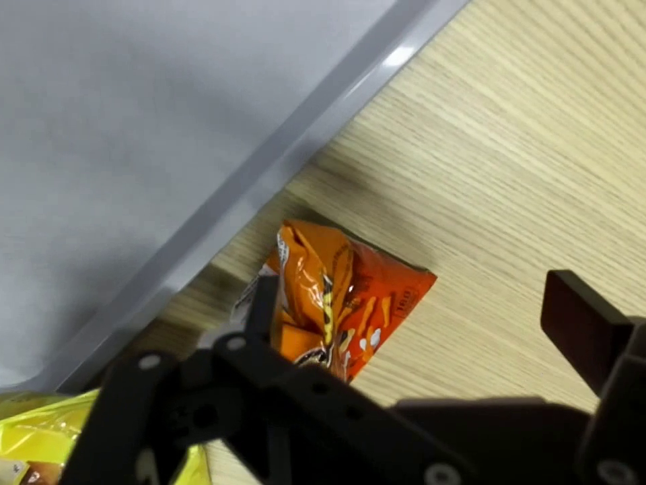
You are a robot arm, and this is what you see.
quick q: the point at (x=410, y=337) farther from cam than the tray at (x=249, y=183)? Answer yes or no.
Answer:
yes
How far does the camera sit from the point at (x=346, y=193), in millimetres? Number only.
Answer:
261
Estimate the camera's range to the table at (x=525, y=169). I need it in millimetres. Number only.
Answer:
268
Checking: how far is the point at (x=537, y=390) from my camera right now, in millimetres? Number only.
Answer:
338
